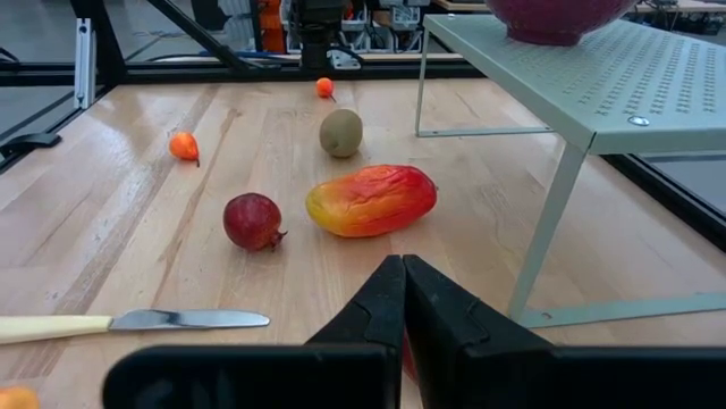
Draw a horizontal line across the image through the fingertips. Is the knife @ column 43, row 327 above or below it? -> The knife @ column 43, row 327 appears below the fingertips in the image.
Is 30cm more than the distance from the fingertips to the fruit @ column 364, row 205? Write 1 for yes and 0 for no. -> 1
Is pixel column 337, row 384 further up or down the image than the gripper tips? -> In the image, pixel column 337, row 384 appears further down.
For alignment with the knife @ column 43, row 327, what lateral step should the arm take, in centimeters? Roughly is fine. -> My estimate is 23cm to the left.
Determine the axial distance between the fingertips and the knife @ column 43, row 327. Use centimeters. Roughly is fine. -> About 11cm along the axis.
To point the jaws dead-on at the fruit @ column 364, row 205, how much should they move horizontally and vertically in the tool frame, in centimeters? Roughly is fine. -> It's 1cm to the left and 6cm down in the gripper's frame.
